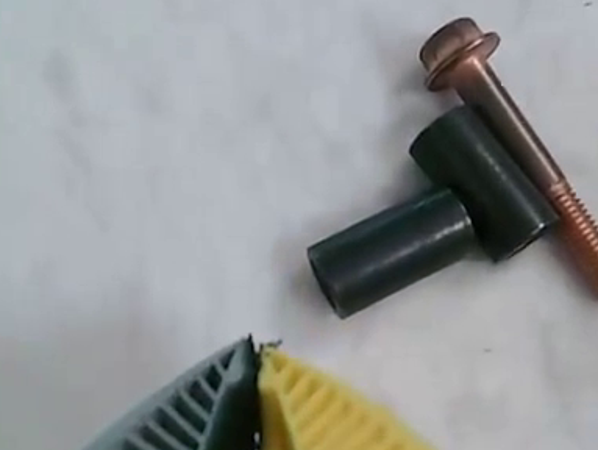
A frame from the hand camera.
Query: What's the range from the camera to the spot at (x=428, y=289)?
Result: Estimated at 177 millimeters.
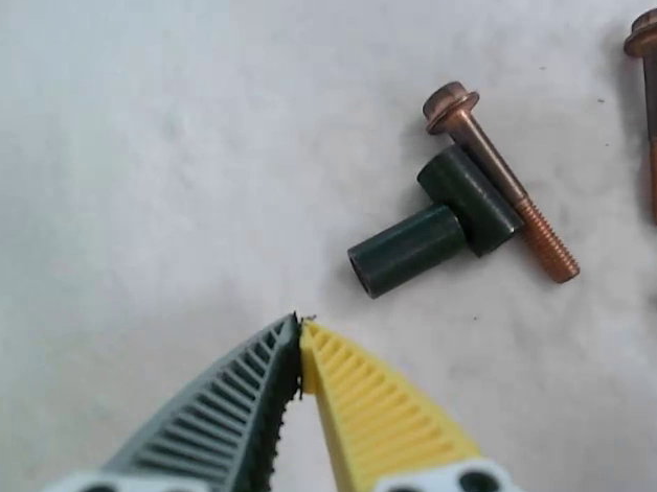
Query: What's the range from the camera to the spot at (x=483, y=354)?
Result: Estimated at 164 millimeters.
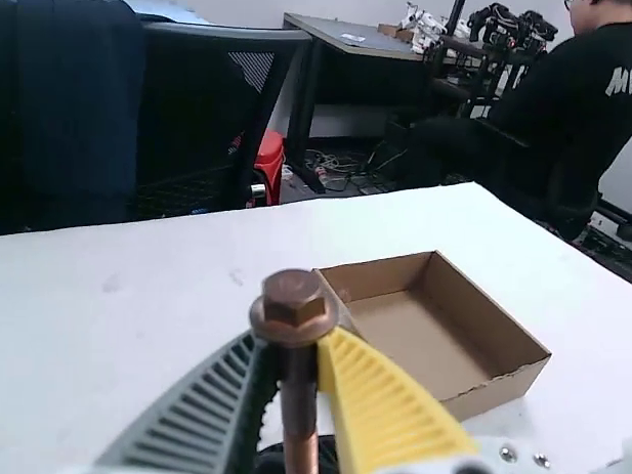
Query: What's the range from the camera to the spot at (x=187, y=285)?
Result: Estimated at 548 millimeters.
